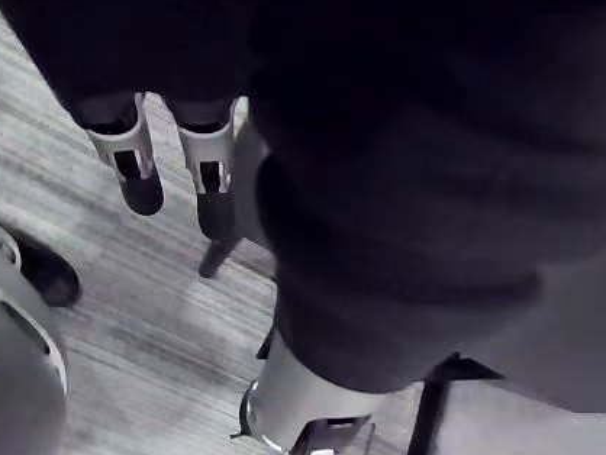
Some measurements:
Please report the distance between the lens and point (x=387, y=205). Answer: About 6.2 centimetres.
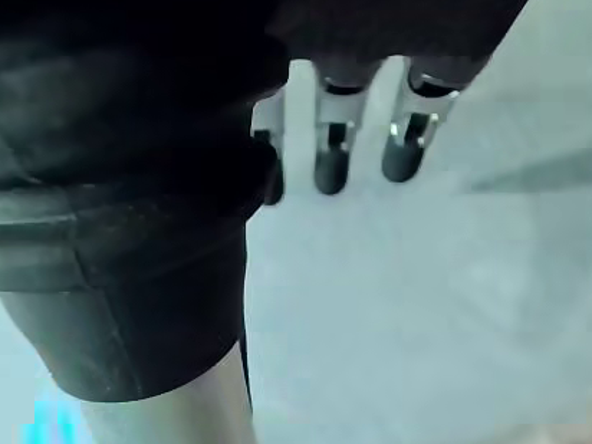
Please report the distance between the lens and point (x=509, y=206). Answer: About 22.2 centimetres.
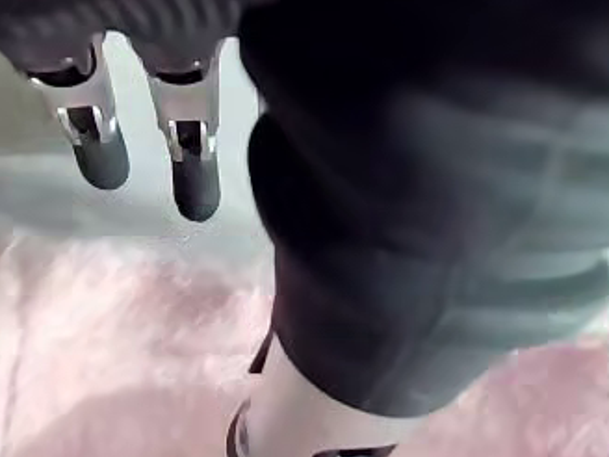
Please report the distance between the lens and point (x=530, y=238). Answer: About 6.3 centimetres.
